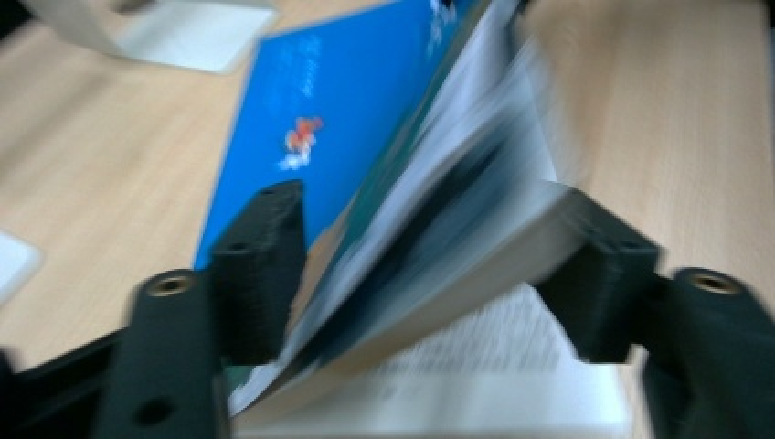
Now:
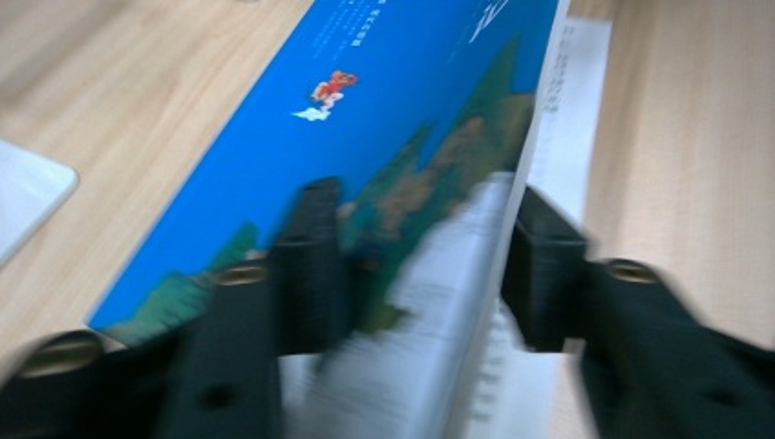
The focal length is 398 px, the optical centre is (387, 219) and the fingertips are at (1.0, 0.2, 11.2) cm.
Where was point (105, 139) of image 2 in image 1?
[68, 217]
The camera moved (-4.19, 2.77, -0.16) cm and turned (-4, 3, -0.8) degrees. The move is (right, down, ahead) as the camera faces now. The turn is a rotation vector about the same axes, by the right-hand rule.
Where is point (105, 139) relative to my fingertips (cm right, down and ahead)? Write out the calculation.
Same point in image 1: (68, 217)
Lens distortion: small
Corrected for the turn = (68, 217) rotated by (4, -3, 0.8) degrees = (31, 184)
Parallax in x = 31 - 105 = -74 px
Pixels from centre = 31 - 387 = -356 px
Depth = (focal length * move right - pixels from centre * move ahead) / parallax = (398 * (-4.19) - (-356) * (-0.16)) / (-74) = (-1667.62 - 56.96) / (-74) = -1724.58 / (-74) = 23.3 cm
Right of the camera ~ -16.7 cm
Down from the camera ~ -4.8 cm
From the fingertips = (right, down, depth) - fingertips = (-16.7, -4.8, 23.3) - (1.0, 0.2, 11.2) = (-17.7, -5.0, 12.1) cm
Is that point where the fingertips would close? no
